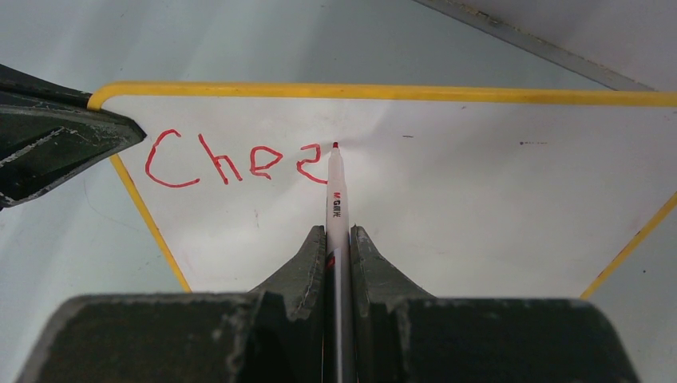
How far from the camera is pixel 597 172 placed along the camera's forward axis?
20.2 centimetres

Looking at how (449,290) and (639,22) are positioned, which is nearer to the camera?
(449,290)

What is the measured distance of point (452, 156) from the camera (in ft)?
0.652

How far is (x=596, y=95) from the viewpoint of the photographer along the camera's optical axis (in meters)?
0.170

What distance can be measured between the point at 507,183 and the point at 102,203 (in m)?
0.429

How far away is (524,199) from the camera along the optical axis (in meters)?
0.218

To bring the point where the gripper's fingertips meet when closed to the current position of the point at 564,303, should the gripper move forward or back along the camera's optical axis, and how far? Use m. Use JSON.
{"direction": "back", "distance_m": 0.115}

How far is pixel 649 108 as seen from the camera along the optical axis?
174mm

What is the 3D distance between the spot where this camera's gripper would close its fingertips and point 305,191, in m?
0.079

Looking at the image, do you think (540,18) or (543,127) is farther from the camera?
(540,18)

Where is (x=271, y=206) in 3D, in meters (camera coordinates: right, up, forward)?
(-0.048, -0.009, 0.233)

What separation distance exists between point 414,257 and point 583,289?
5.91 inches

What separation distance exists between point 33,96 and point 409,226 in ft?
0.750

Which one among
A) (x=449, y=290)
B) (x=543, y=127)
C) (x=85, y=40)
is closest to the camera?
(x=543, y=127)

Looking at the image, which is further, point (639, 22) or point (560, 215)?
point (639, 22)

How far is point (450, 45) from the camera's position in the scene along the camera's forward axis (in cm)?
42.0

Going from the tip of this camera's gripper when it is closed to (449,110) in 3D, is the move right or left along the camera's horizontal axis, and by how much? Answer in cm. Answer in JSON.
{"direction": "right", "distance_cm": 5.7}

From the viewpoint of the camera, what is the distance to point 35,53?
16.74 inches

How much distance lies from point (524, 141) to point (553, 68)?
11.77 inches

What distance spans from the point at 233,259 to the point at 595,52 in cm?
47.2

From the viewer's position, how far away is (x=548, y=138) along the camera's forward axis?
7.38 inches

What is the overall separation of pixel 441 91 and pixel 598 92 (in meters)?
0.079

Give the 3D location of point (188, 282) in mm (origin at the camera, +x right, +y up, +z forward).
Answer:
(-133, -77, 297)

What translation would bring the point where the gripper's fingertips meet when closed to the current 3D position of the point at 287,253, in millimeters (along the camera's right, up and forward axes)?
(-42, -30, 118)

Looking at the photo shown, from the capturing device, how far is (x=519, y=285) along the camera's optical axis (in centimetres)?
28.1

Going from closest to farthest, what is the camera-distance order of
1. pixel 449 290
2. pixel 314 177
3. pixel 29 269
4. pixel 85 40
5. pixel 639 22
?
pixel 314 177
pixel 449 290
pixel 639 22
pixel 29 269
pixel 85 40

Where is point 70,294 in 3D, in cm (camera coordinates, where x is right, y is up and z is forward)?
(-31.0, -11.7, 38.9)
